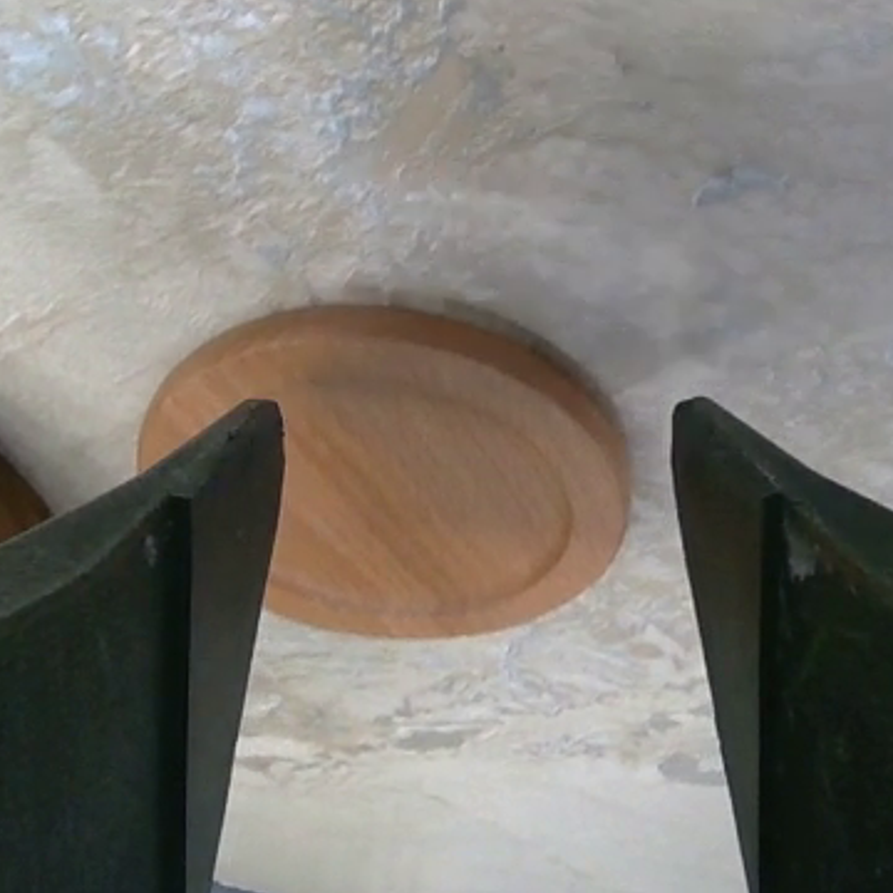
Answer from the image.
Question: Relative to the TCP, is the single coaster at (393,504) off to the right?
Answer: no

